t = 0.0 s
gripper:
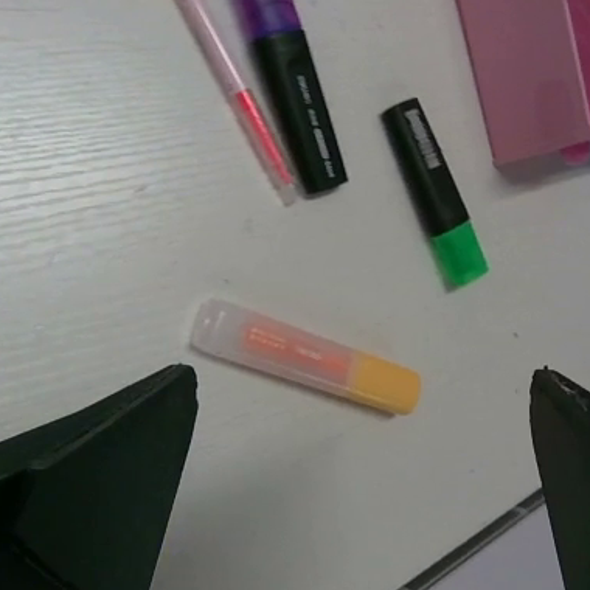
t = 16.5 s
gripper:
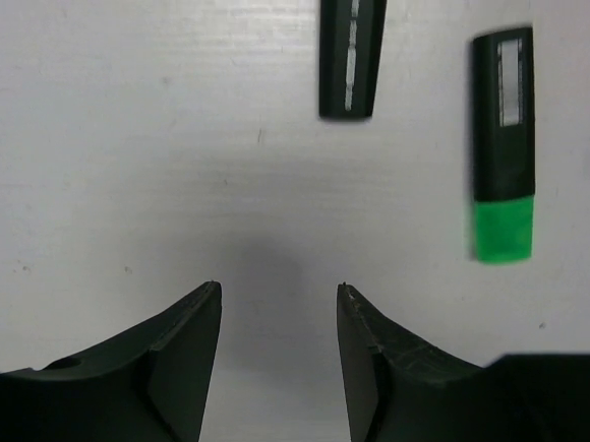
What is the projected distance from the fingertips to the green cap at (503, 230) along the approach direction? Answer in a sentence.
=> The approach depth from the fingertips to the green cap at (503, 230) is about 44 millimeters.
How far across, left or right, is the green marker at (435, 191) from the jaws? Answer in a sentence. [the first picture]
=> Lining my fingers up with the green marker at (435, 191) takes a sideways move of 33 millimeters right.
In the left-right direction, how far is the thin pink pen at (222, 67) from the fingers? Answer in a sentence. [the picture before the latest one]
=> Centering the tool tip on the thin pink pen at (222, 67) calls for a sideways translation of 67 millimeters left.
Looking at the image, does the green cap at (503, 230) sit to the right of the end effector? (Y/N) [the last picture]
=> Y
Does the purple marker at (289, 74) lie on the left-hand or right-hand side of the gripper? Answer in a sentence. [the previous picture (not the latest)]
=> To line up with the purple marker at (289, 74), the gripper must shift left.
